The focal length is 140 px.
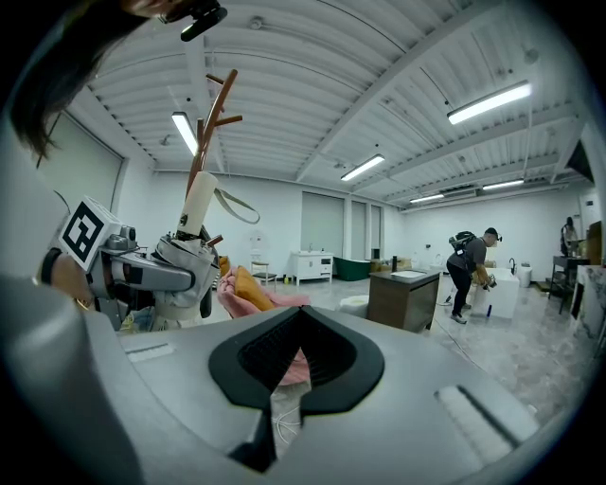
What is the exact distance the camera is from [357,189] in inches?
154.27

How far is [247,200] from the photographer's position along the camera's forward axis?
3.221 metres

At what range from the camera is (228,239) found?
9.922ft

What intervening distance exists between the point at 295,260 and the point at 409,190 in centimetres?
399.0

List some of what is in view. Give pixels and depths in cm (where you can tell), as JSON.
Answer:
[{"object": "umbrella", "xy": [192, 247], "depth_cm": 15.0}, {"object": "coat stand", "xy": [204, 134]}]

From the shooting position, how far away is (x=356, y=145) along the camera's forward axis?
2243mm

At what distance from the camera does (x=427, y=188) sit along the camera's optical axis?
10.729 feet

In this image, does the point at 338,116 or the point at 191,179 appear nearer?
the point at 191,179

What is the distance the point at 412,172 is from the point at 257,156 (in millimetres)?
3628

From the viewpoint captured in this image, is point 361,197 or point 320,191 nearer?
point 320,191

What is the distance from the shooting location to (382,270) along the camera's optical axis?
11.798ft

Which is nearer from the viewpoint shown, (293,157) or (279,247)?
(293,157)

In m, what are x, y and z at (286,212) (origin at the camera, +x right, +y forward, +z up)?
(-0.460, 3.565, 0.593)

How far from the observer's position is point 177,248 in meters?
0.137

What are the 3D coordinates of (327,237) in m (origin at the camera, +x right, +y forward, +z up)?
(0.646, 4.052, -0.035)

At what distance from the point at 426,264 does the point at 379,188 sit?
318.0 centimetres

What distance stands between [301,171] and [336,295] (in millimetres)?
2798

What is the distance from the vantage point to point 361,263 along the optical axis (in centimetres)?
371.8
